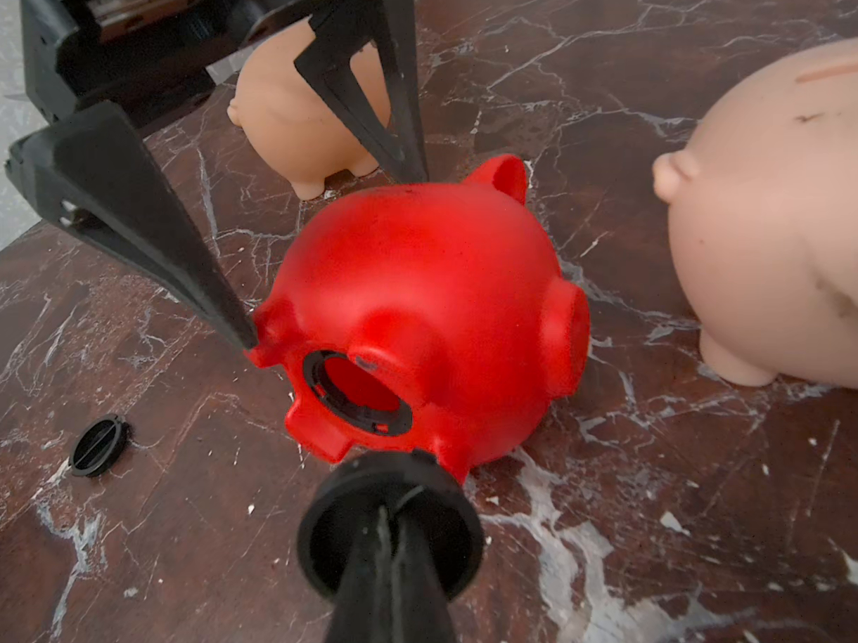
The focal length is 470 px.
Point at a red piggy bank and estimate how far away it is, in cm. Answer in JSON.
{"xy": [422, 317], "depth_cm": 14.2}
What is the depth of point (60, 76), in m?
0.125
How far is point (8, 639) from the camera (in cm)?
22.8
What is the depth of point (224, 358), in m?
0.299
